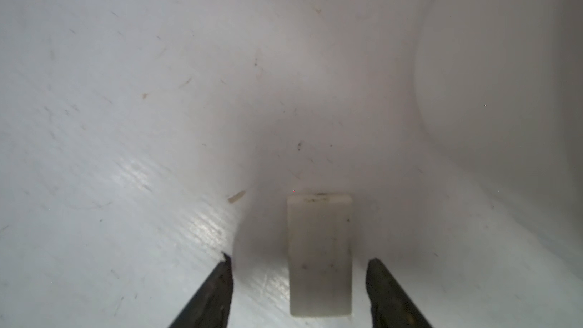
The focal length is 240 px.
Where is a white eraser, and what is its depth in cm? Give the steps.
Position in the image: (320, 259)
Opposite edges: (319, 194), (319, 316)
Size in the image = 316 − 194 = 122 px
Real size ≈ 4.6 cm
Depth = focal length × real size / size in the image = 240 × 4.6 / 122 = 9.0 cm
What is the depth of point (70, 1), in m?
0.087
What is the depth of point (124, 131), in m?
0.092
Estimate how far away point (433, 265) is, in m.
0.103
